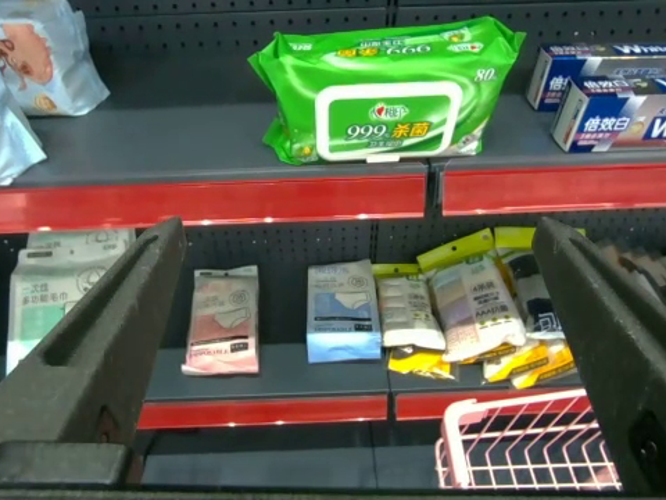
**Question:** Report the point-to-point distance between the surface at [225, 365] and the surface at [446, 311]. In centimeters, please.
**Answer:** ~35.6 cm.

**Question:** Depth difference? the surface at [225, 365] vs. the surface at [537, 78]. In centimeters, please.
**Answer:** ~23.6 cm.

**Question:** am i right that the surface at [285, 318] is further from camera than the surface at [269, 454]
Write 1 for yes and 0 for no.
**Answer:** 0

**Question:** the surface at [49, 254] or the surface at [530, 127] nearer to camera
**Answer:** The surface at [530, 127].

